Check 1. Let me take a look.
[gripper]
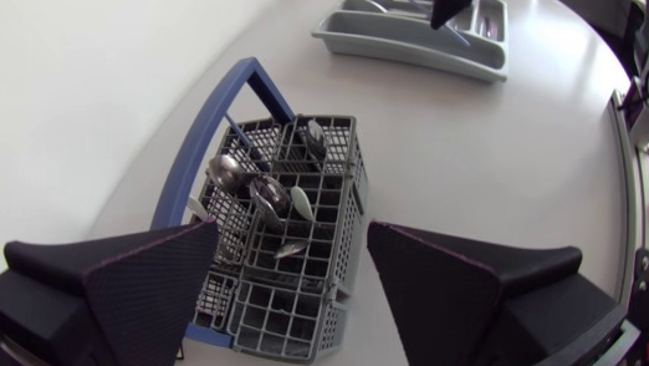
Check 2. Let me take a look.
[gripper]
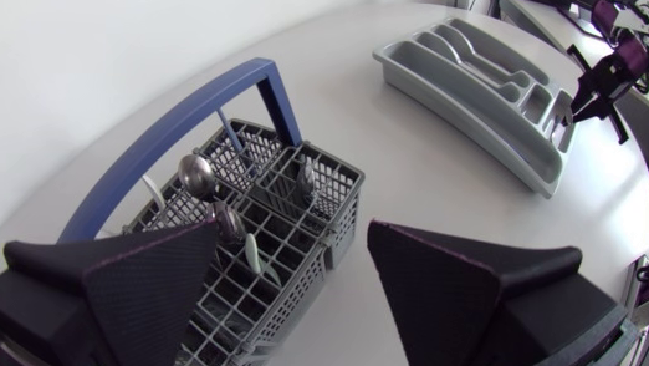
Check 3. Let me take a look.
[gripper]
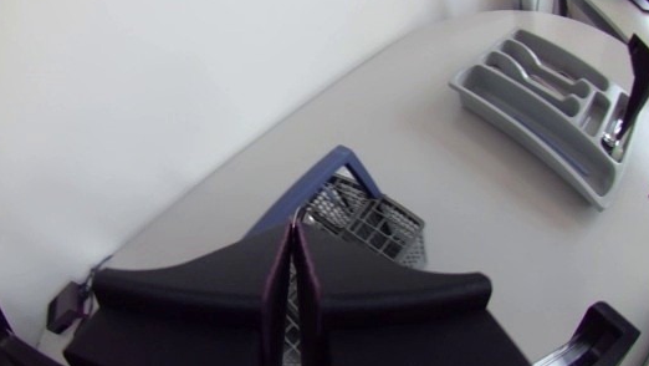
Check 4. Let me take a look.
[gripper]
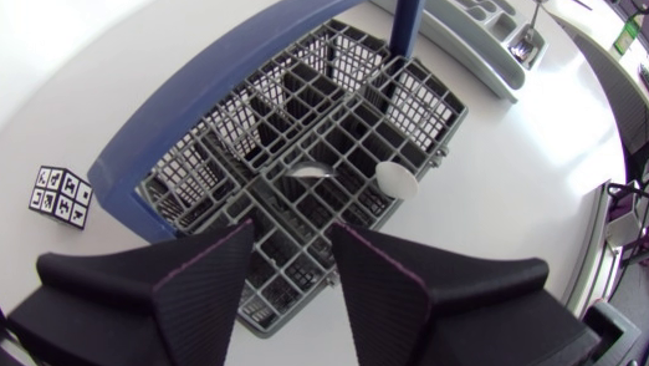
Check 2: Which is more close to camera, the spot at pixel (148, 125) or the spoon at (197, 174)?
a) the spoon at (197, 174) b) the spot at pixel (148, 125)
a
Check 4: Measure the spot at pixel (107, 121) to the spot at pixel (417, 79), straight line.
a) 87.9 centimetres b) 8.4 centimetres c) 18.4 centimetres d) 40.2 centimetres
d
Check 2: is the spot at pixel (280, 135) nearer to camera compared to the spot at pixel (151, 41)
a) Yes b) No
a
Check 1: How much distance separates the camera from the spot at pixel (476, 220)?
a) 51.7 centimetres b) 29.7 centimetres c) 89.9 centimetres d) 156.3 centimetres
b
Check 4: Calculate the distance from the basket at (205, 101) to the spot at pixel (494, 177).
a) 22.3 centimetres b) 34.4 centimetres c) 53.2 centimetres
b
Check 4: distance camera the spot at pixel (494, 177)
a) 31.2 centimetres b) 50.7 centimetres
a
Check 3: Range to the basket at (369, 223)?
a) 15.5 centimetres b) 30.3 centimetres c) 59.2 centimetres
b
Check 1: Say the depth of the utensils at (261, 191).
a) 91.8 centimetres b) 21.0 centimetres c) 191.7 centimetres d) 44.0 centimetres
b
